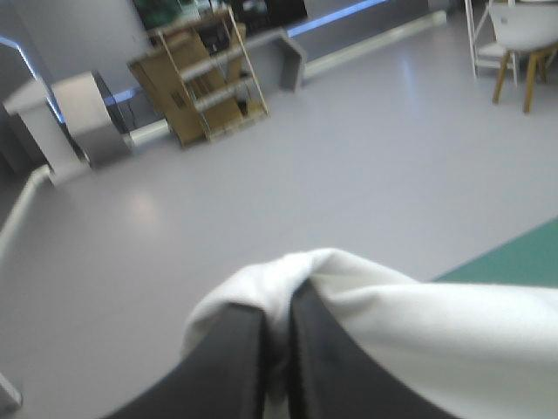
**Judging by depth only, is pixel (35, 377) nearer to the viewer than pixel (151, 178)? Reply YES or NO.**
YES.

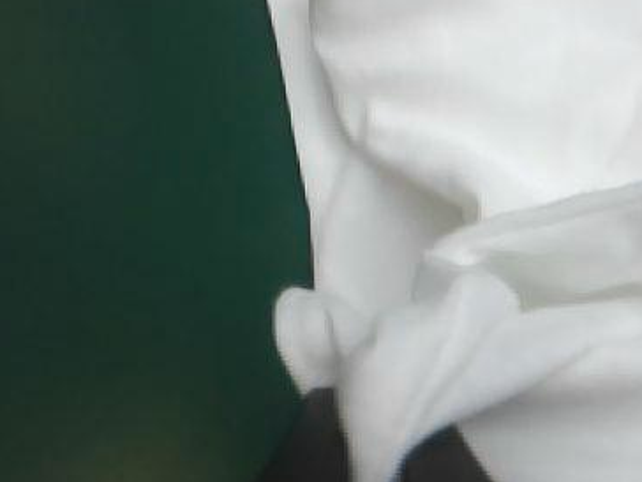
**Judging by depth only, is pixel (530, 6) nearer to the viewer than pixel (0, 108)? Reply YES or NO.**
YES.

